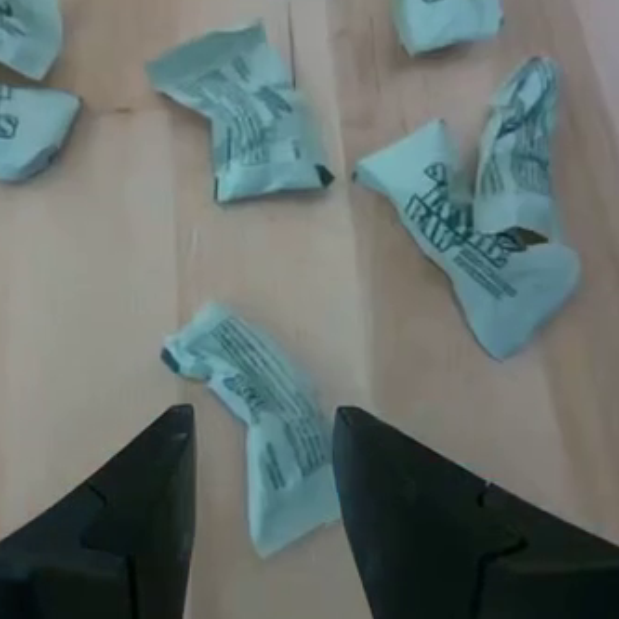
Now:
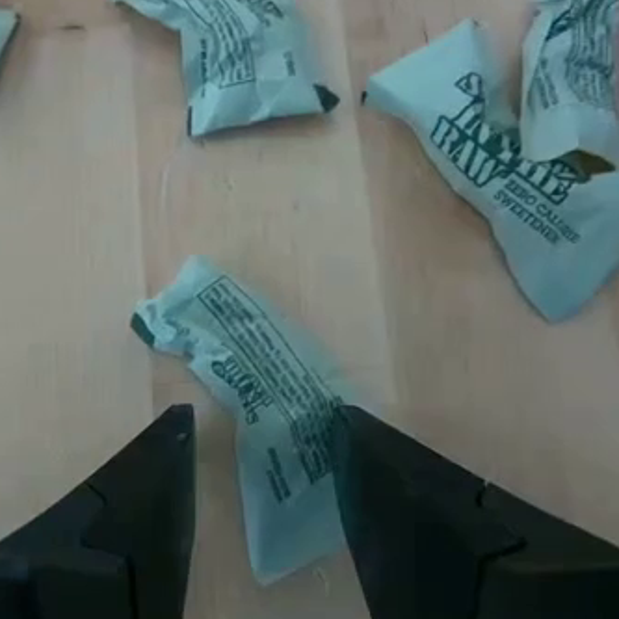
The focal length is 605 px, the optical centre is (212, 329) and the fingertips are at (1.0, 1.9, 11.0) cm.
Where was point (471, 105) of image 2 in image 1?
[436, 187]
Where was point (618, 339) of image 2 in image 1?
[546, 374]
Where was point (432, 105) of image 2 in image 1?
[406, 186]
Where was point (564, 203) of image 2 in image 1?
[504, 267]
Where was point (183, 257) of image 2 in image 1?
[204, 300]
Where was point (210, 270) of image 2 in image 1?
[223, 311]
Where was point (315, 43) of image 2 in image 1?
[317, 132]
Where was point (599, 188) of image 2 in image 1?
[533, 256]
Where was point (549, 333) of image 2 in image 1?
[494, 368]
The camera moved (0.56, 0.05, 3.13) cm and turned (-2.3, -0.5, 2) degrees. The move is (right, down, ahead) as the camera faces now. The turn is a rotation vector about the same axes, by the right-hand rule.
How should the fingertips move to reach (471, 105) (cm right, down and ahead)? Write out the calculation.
In image 1: (436, 187)
Lens distortion: small
Corrected for the turn = (436, 187) rotated by (2.3, 0.5, -2) degrees = (439, 153)
Shift in y = 153 - 105 = 48 px
Pixels from centre = 153 - 329 = -176 px
Depth = (focal length * move down - pixels from centre * move ahead) / shift = (605 * 0.05 - (-176) * 3.13) / 48 = (30.25 - (-550.88)) / 48 = 581.13 / 48 = 12.1 cm
Right of the camera = (x - centre x) * depth / focal length = (471 - 212) * 12.1 / 605 = 5.2 cm
Down from the camera = (y - centre y) * depth / focal length = (105 - 329) * 12.1 / 605 = -4.5 cm
From the fingertips = (right, down, depth) - fingertips = (5.2, -4.5, 12.1) - (1.0, 1.9, 11.0) = (4.2, -6.4, 1.1) cm
Is that point where the fingertips would close? no
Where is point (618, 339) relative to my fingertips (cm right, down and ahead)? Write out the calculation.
In image 1: (546, 374)
Lens distortion: small
Corrected for the turn = (546, 374) rotated by (2.3, 0.5, -2) degrees = (553, 338)
Shift in x = 553 - 618 = -65 px
Pixels from centre = 553 - 212 = 341 px
Depth = (focal length * move right - pixels from centre * move ahead) / shift = (605 * 0.56 - 341 * 3.13) / (-65) = (338.8 - 1067.33) / (-65) = -728.53 / (-65) = 11.2 cm
Right of the camera = (x - centre x) * depth / focal length = (618 - 212) * 11.2 / 605 = 7.5 cm
Down from the camera = (y - centre y) * depth / focal length = (339 - 329) * 11.2 / 605 = 0.2 cm
From the fingertips = (right, down, depth) - fingertips = (7.5, 0.2, 11.2) - (1.0, 1.9, 11.0) = (6.5, -1.7, 0.2) cm
Is that point where the fingertips would close? no
